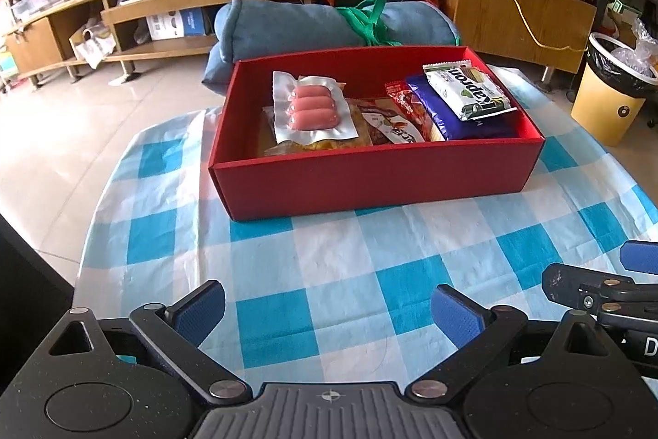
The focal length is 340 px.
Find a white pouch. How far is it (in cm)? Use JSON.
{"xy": [284, 82], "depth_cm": 30.5}
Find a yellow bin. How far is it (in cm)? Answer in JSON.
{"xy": [605, 111], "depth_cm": 71.1}
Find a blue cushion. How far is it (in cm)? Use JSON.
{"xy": [251, 28], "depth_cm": 37.1}
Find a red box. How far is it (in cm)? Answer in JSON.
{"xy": [431, 171], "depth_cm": 27.0}
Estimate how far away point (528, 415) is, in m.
0.05
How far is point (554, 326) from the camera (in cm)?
7.9
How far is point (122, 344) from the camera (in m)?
0.08
